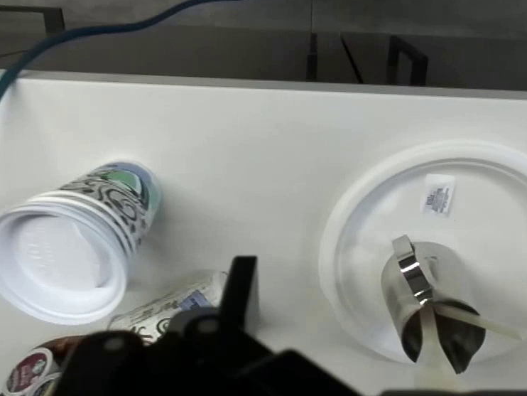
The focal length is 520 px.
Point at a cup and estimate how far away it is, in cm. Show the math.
Position in the image: (62, 241)
Edge pixels: (54, 190), (109, 313)
Size in pixels = √((109 − 54)² + (313 − 190)²) = 135 px
True size ≈ 8.8 cm
Depth = focal length × true size ÷ size in pixels = 520 × 8.8 ÷ 135 = 33.9 cm
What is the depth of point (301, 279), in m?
0.491
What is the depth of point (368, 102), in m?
0.422
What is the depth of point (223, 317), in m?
0.120
